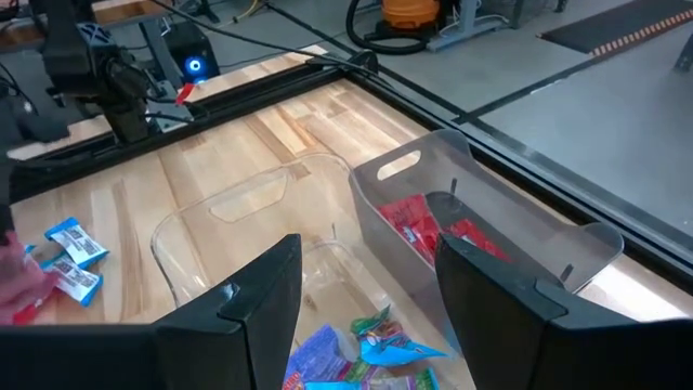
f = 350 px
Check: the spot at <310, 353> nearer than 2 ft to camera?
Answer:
yep
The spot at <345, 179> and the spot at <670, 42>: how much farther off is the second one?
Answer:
approx. 6 ft
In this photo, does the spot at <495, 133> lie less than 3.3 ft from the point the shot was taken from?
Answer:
nope
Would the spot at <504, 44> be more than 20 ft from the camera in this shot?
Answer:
nope
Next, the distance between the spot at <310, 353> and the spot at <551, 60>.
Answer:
approx. 9 ft
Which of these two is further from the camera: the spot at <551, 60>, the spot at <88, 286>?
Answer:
the spot at <551, 60>
